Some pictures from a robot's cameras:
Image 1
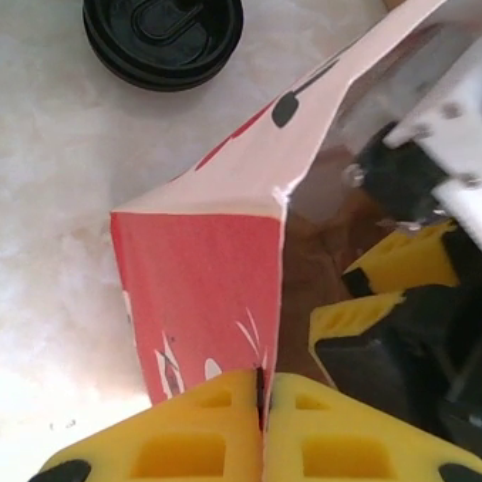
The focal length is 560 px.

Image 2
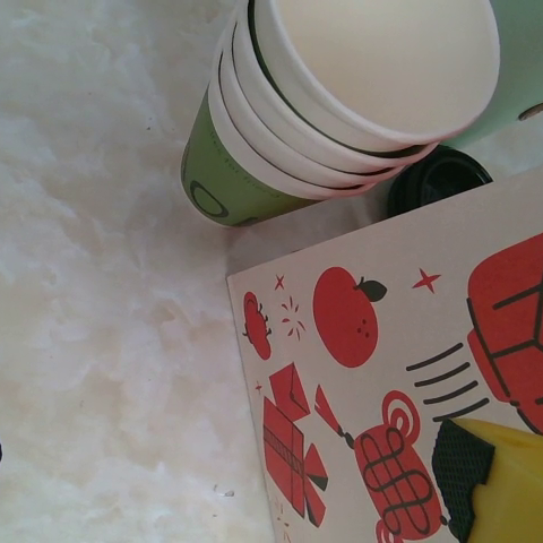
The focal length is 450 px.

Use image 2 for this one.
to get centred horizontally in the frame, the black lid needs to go left.
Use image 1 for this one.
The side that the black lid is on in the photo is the left.
